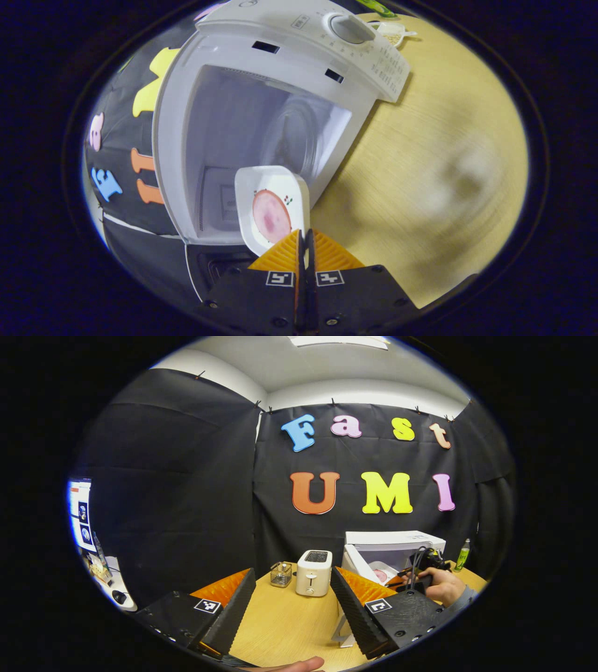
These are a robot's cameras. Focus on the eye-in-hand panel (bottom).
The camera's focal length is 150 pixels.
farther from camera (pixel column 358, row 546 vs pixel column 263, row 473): pixel column 263, row 473
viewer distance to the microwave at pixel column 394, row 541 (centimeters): 42.8
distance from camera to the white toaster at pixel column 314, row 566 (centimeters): 44.8
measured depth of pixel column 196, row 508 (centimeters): 65.0
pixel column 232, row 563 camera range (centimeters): 79.4
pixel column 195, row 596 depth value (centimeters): 6.6
